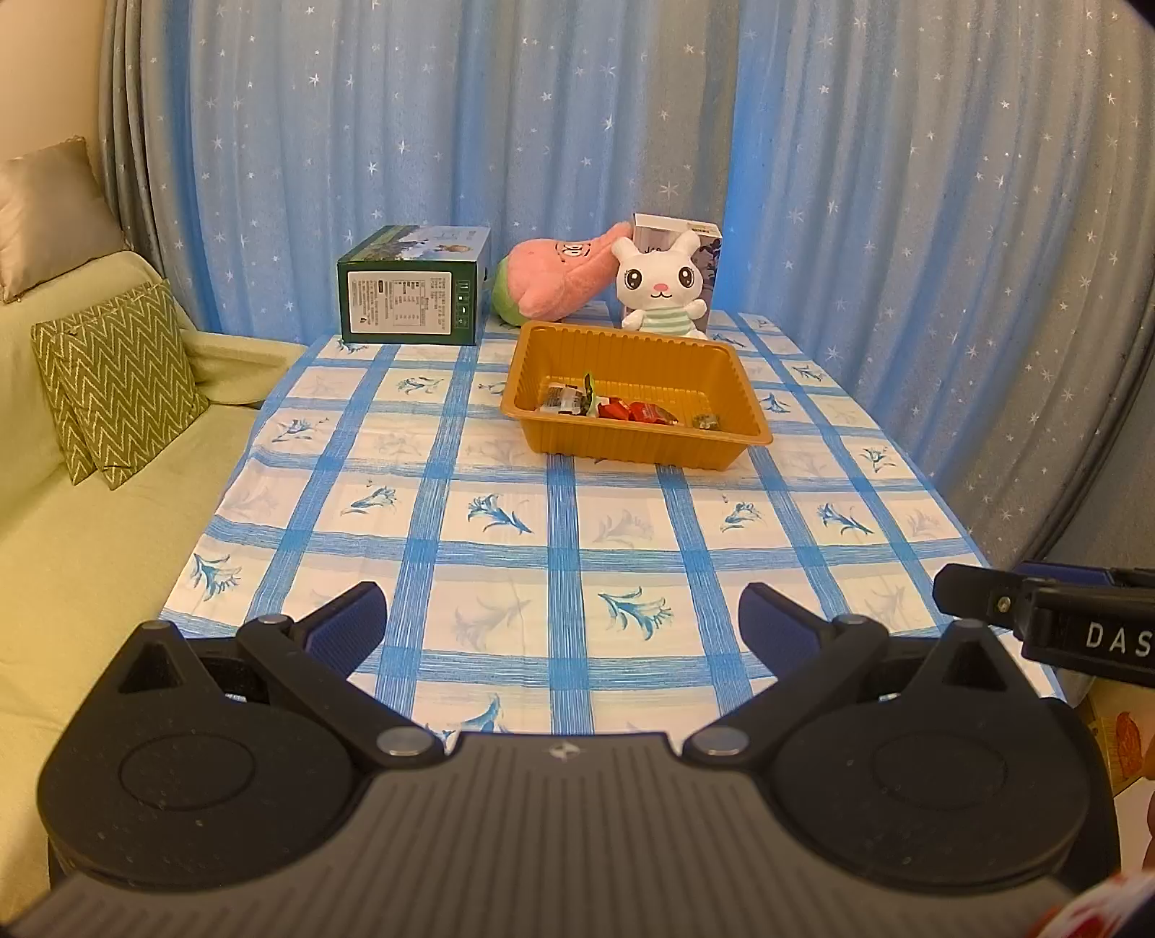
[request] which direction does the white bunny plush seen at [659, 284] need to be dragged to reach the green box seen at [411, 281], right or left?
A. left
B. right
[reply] A
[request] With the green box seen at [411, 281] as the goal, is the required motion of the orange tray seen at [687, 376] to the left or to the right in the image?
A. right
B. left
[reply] B
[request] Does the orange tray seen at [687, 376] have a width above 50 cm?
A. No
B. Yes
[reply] A
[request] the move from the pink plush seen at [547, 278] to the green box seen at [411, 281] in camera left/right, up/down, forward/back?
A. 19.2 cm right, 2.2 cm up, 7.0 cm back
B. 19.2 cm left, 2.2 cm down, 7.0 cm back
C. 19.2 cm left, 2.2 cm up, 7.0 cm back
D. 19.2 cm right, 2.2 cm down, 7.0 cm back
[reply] B
